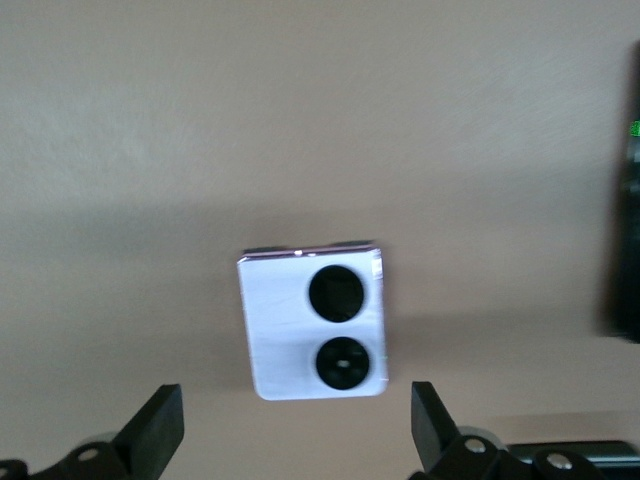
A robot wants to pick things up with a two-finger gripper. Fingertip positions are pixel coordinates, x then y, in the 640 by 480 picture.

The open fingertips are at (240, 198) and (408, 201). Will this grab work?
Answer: No

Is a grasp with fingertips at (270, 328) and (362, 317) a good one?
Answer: No

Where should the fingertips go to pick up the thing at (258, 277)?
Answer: [[237, 326], [396, 318]]

